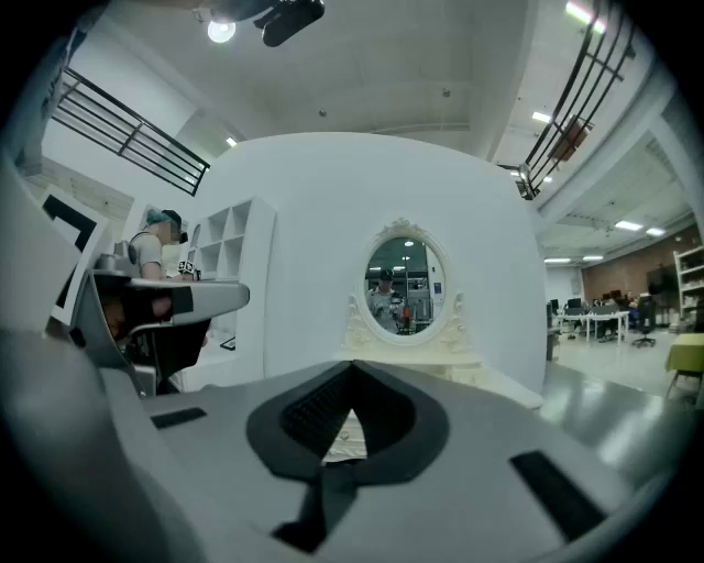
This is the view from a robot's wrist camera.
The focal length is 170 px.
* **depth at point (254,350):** 990 mm
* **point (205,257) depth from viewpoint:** 1224 mm
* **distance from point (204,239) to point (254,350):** 1136 mm
